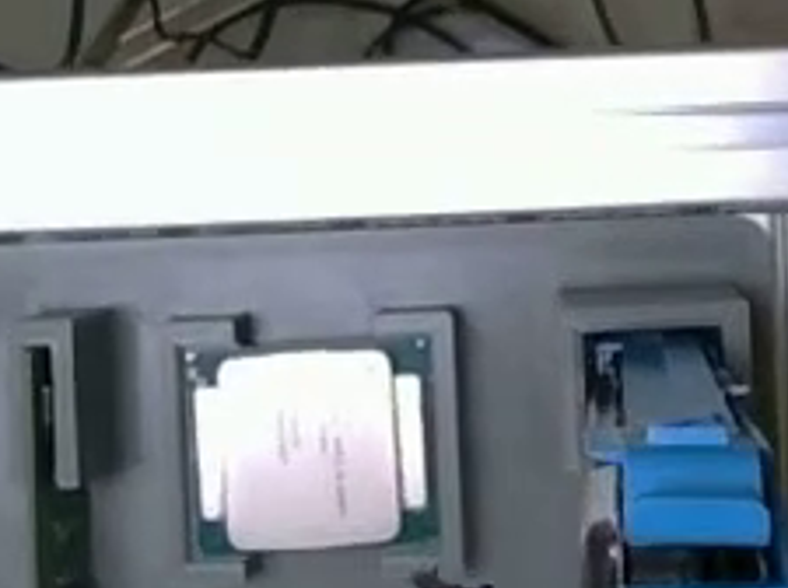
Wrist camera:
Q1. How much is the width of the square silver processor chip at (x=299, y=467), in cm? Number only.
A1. 4.3

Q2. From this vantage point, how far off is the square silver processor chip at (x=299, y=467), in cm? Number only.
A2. 29.4

